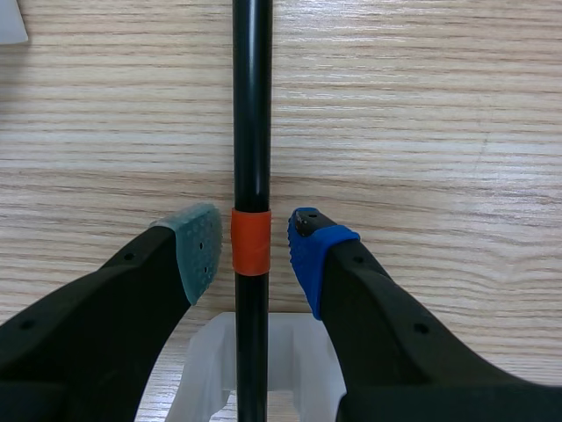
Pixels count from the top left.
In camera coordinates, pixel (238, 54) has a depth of 9.0 cm.
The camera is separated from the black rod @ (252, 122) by 9.4 cm.
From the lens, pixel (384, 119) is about 12.5 cm away.
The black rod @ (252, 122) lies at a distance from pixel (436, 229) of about 9.0 cm.
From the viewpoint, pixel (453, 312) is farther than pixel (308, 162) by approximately 2.2 cm.
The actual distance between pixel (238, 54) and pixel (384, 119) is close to 6.0 cm.
